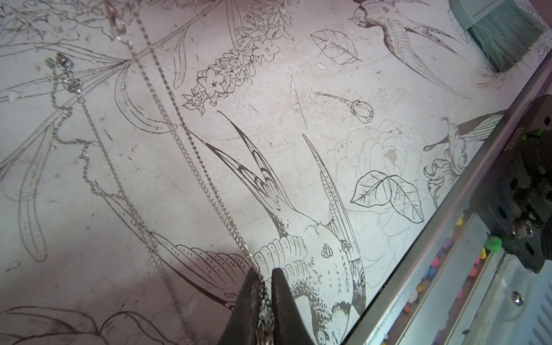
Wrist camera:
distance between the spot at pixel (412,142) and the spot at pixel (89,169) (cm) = 23.5
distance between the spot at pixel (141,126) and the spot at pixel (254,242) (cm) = 9.6
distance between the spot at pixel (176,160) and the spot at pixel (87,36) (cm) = 9.3
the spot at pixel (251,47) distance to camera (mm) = 149
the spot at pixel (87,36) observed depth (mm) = 121
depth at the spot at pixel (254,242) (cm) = 11.9
